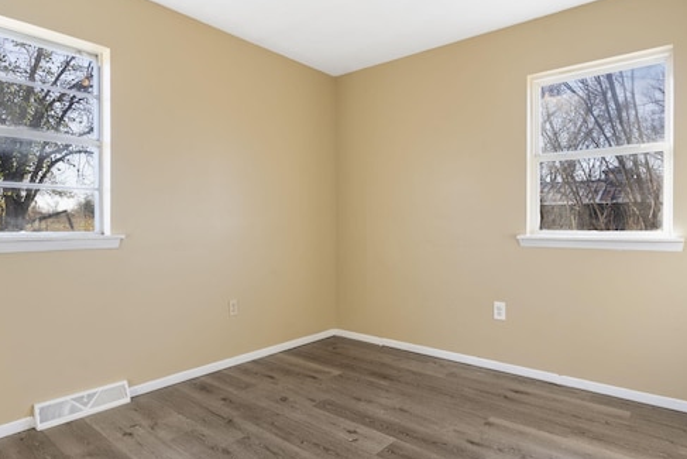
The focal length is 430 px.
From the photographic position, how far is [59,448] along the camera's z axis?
212cm

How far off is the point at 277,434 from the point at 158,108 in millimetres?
2141

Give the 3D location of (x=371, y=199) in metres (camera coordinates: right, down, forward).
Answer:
(0.26, -0.28, 3.99)

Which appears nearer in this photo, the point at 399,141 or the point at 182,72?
the point at 182,72

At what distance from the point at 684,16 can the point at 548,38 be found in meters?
0.74

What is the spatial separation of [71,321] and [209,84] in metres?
1.81

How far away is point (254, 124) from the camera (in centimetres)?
348

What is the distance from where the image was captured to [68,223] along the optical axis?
2.53 metres

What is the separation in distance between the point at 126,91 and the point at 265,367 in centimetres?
214

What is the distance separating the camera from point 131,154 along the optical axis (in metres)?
2.72

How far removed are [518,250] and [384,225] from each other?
120 centimetres

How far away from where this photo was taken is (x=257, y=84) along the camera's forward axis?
349cm

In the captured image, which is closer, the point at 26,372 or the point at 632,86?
the point at 26,372

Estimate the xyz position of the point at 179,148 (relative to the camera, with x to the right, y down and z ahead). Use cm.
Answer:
(-113, -56, 297)

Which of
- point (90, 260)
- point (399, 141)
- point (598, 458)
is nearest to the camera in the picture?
point (598, 458)

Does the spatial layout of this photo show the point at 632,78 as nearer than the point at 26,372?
No

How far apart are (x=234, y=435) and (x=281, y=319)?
1517 mm

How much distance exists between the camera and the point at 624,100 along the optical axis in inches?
108

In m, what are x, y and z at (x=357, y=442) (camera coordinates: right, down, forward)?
(0.07, 1.07, 2.18)

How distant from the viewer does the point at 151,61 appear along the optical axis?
2.81m

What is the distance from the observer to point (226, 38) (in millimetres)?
3248

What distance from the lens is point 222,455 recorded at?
2.06m

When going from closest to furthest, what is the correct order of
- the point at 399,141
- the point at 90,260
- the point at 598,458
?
the point at 598,458, the point at 90,260, the point at 399,141
